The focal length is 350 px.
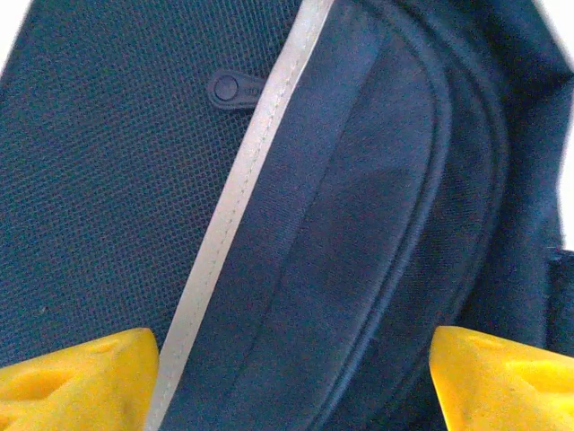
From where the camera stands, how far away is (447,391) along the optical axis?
8.5cm

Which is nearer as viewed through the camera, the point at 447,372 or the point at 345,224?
the point at 447,372

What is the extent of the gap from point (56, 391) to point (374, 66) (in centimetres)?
11.3

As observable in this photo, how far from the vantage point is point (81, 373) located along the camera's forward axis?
69 mm

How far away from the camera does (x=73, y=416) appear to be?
0.200 feet

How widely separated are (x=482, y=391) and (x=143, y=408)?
0.257ft

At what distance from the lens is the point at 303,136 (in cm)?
10.8

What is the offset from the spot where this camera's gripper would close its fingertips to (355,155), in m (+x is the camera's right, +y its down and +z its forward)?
(0.020, -0.053, 0.018)

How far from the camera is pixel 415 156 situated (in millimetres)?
111

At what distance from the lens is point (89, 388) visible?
0.065 meters

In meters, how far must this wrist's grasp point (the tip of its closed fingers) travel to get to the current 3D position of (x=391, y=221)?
0.049

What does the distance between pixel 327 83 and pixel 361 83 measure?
11mm

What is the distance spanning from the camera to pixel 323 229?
11.2 cm

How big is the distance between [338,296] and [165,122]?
0.252ft

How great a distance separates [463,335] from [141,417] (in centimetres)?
8.1

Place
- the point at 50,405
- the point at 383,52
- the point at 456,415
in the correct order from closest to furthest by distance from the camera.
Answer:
the point at 50,405 < the point at 456,415 < the point at 383,52

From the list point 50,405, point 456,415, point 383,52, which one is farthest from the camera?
point 383,52

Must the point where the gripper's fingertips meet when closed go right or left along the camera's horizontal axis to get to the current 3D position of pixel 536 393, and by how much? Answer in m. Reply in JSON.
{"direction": "right", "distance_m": 0.041}

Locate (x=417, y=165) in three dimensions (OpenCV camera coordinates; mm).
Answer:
(41, -15, 111)

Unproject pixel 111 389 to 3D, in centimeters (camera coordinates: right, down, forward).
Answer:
(-3.7, 3.7, 7.3)

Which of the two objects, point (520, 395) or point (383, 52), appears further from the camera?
point (383, 52)

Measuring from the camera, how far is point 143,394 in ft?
0.286

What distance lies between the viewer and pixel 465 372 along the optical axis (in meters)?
0.077

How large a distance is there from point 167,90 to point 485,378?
10.9cm

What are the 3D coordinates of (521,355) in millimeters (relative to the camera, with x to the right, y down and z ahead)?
(49, 30, 73)

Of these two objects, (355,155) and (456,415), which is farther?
(355,155)
